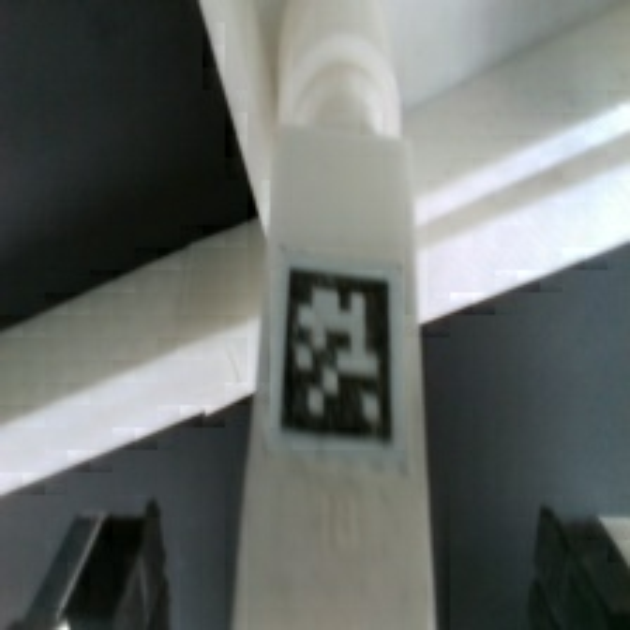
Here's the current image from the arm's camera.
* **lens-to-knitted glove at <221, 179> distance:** Not found
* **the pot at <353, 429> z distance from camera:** Not in this picture
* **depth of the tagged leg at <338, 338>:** 8 centimeters
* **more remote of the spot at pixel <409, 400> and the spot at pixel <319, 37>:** The spot at pixel <319, 37>
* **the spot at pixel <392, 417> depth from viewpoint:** 8 centimeters
